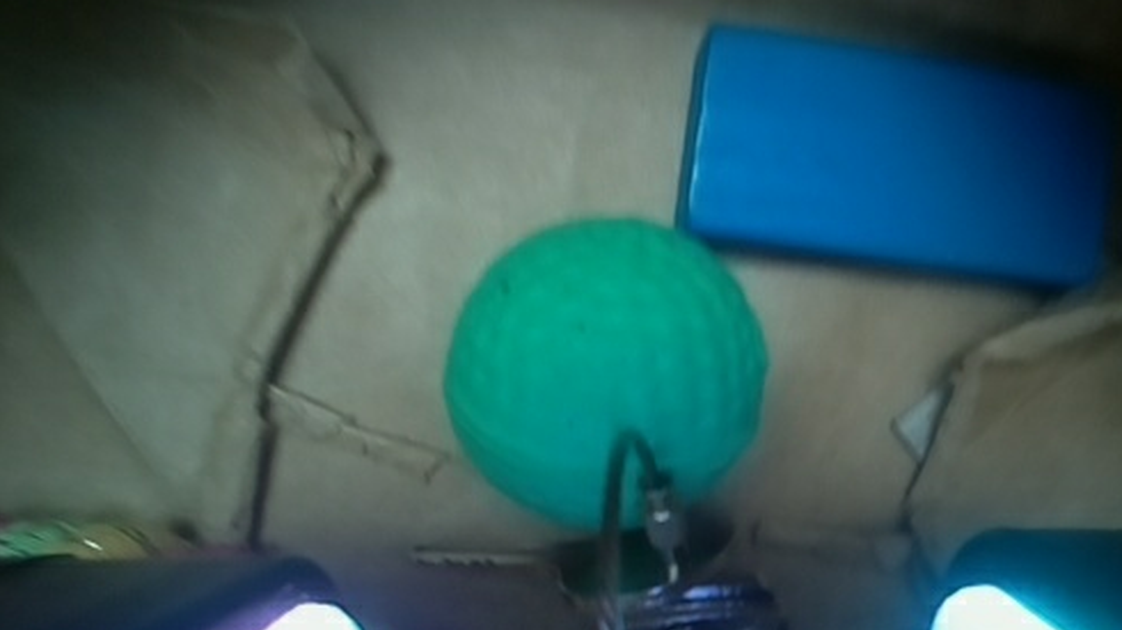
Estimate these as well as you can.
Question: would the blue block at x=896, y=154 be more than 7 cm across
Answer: no

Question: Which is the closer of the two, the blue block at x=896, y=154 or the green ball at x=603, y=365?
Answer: green ball

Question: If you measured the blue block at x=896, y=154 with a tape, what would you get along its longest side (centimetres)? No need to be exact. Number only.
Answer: 6

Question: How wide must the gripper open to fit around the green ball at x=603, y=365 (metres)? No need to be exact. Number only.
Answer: 0.04

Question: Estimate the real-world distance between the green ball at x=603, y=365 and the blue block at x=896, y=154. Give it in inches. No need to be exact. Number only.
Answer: 2

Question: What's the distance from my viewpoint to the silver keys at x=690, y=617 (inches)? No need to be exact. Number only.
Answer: 4

